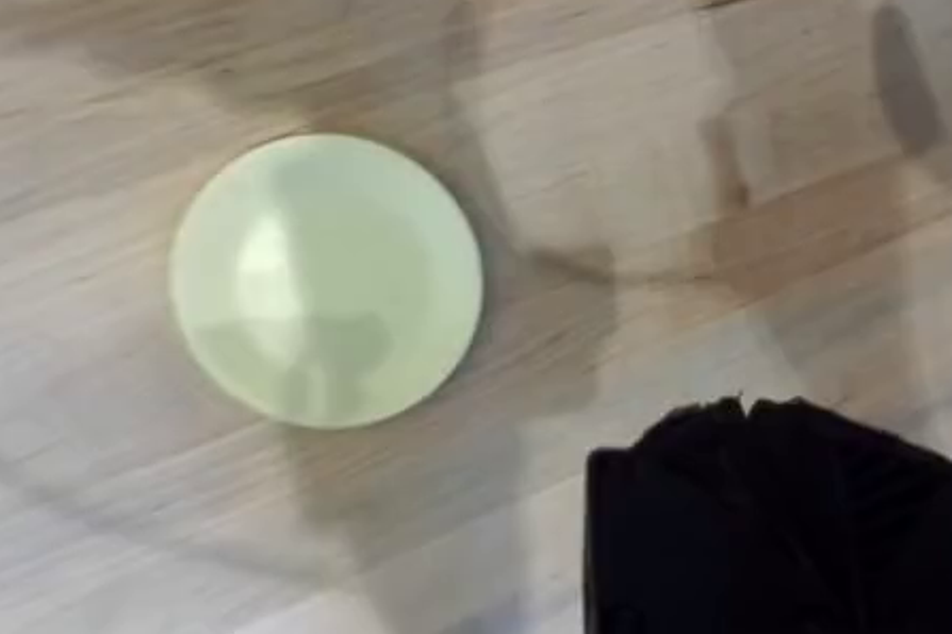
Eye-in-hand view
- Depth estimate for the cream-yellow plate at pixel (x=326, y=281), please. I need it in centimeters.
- ~30.4 centimeters
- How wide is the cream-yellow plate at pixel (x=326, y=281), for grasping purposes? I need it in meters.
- ~0.116 meters
